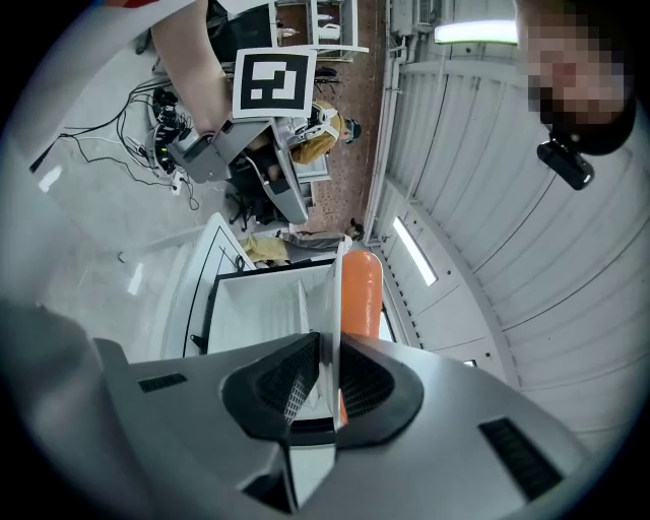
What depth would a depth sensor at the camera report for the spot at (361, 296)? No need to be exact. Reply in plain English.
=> That's 122 mm.
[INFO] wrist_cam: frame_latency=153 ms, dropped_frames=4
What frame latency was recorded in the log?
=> The recorded frame latency was 153 ms.
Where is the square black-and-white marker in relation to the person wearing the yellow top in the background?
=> The marker appears next to the person in the yellow top, slightly above them in the view.
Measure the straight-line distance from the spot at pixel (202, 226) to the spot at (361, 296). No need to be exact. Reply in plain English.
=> 684 mm
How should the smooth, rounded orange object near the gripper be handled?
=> It should be gripped gently but securely around its sides, as its firmness is not evident.
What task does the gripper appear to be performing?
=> Handling an object near an open white container
